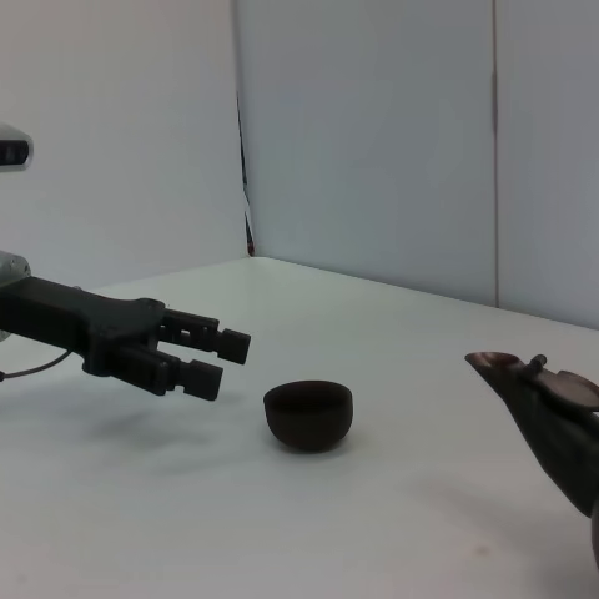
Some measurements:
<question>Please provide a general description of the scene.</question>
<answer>A small dark vessel rests on a white surface enclosed by pale upright panels. A black two-fingered robotic gripper extends from the left, and part of another dark device is visible at the lower right.</answer>
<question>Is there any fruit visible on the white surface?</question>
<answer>No, there is no fruit visible on the white surface.</answer>
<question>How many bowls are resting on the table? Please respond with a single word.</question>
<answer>One</answer>
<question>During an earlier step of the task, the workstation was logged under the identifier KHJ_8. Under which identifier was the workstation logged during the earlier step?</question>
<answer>The workstation was logged under the identifier KHJ_8.</answer>
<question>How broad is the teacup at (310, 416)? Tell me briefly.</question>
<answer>Looks like 0.049 meters.</answer>
